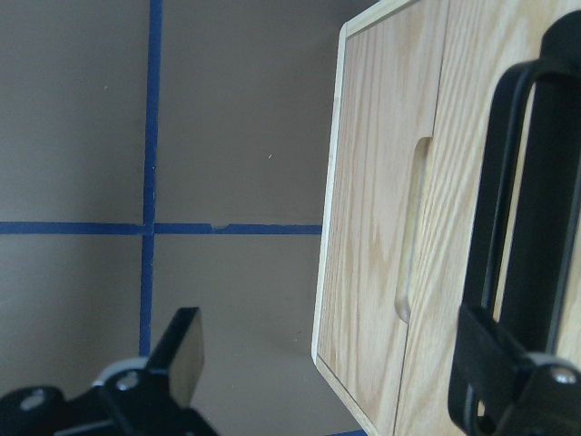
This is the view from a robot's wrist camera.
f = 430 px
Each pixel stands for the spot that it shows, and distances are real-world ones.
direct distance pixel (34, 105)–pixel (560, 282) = 0.369 metres
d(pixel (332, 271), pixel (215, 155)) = 0.152 metres
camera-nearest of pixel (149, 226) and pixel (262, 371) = pixel (149, 226)
